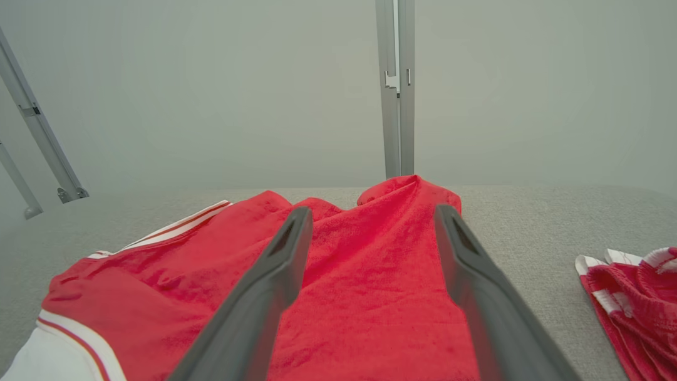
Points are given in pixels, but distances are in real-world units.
point (667,271) to point (605,62) straight line ... 54.9 centimeters
farthest of the garment at (362,290) and point (599,78) ... point (599,78)
front-most of point (600,116), point (84,113) ... point (600,116)
point (609,99) distance to camera ... 60.2 centimeters
est. distance point (87,244) to the garment at (362,290) ... 38.3 centimeters
range to point (605,62) ... 57.5 centimeters
camera-nearest of point (87,244) and point (667,271) ... point (667,271)
